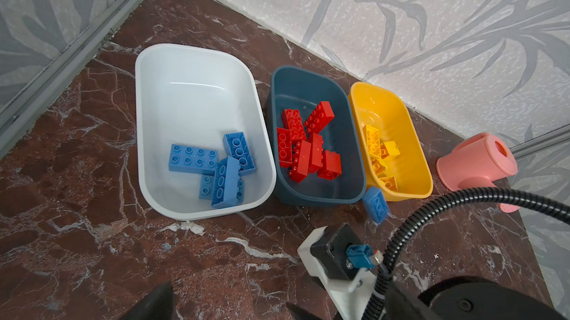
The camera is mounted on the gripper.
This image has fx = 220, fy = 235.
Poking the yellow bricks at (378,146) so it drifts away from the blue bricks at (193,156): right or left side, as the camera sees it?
left
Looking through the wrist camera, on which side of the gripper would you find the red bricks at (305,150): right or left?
right
